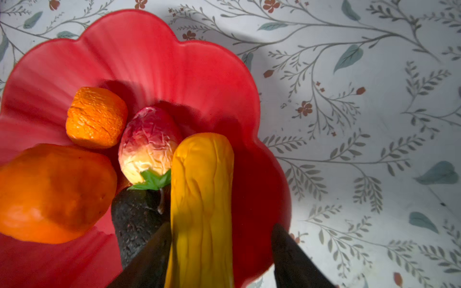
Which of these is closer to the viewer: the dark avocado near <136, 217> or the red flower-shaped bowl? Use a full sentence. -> Of the red flower-shaped bowl and the dark avocado near <136, 217>, the one nearer the lens is the dark avocado.
